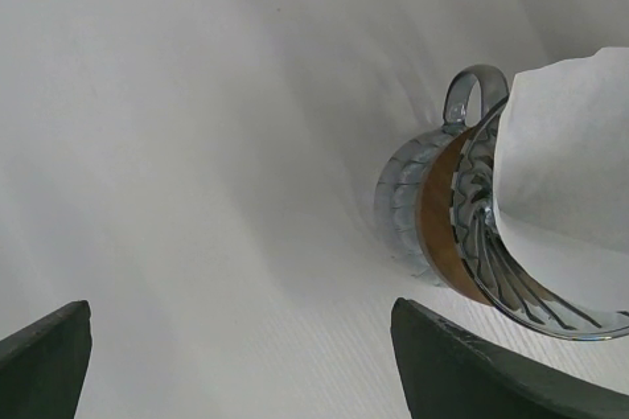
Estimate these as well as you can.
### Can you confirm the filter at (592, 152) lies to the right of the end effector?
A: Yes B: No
A

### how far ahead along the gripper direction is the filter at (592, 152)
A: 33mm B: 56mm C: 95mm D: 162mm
C

